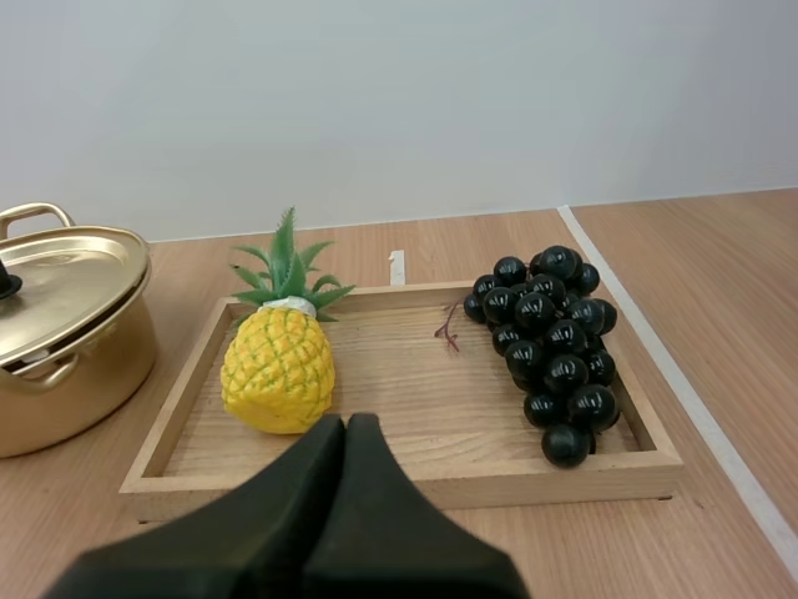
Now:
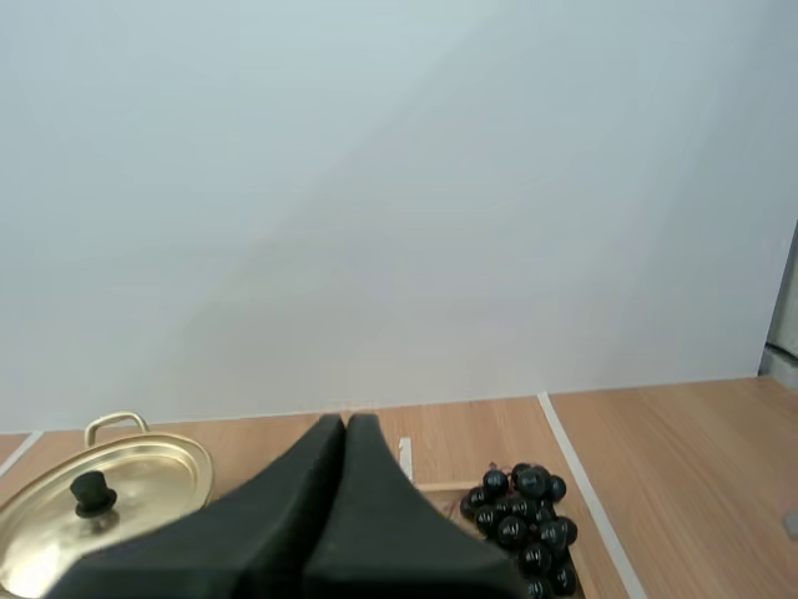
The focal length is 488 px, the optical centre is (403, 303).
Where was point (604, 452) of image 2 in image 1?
[639, 258]
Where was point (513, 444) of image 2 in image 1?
[527, 253]
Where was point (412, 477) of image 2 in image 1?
[404, 285]
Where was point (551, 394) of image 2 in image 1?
[574, 207]
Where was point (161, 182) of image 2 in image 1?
out of view
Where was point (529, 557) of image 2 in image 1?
[556, 336]
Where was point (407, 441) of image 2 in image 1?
[399, 253]
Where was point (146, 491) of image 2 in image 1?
[61, 278]
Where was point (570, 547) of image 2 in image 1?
[604, 337]
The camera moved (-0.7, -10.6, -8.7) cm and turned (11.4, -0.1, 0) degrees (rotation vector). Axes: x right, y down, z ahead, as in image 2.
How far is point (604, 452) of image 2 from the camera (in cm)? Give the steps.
Match in image 1: (639, 258)
Lens distortion: small
Without the rotation = (639, 258) rotated by (-11.4, 0.1, 0) degrees = (640, 355)
Parallax in y = 355 - 452 = -97 px
Pixels from centre = 355 - 303 = 52 px
Depth = (focal length * move down - pixels from centre * move ahead) / parallax = (488 * (-10.6) - 52 * (-8.7)) / (-97) = (-5172.8 - (-452.4)) / (-97) = -4720.4 / (-97) = 48.7 cm
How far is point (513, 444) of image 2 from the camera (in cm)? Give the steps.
Match in image 1: (527, 253)
Lens distortion: small
Without the rotation = (527, 253) rotated by (-11.4, 0.1, 0) degrees = (528, 350)
Parallax in y = 350 - 444 = -94 px
Pixels from centre = 350 - 303 = 47 px
Depth = (focal length * move down - pixels from centre * move ahead) / parallax = (488 * (-10.6) - 47 * (-8.7)) / (-94) = (-5172.8 - (-408.9)) / (-94) = -4763.9 / (-94) = 50.7 cm
